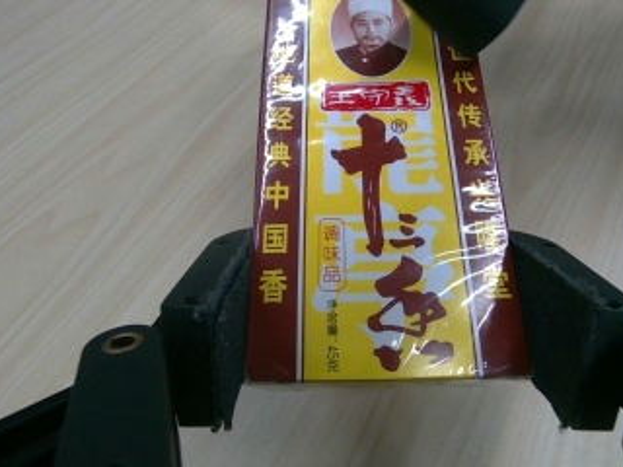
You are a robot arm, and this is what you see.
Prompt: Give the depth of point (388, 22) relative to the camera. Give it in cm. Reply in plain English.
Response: The estimated depth of point (388, 22) from the camera is 10.2 cm.

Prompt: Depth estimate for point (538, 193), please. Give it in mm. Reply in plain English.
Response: Looking through the camera, point (538, 193) is about 179 mm away.

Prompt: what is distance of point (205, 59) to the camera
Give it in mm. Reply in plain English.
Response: The camera is separated from point (205, 59) by 260 mm.

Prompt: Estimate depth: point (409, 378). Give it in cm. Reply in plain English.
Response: Point (409, 378) is at a depth of 7.5 cm.

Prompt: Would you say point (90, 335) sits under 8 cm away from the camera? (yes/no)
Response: No

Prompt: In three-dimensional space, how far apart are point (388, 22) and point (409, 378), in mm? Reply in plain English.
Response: As the crow flies, point (388, 22) to point (409, 378) is 82 mm.

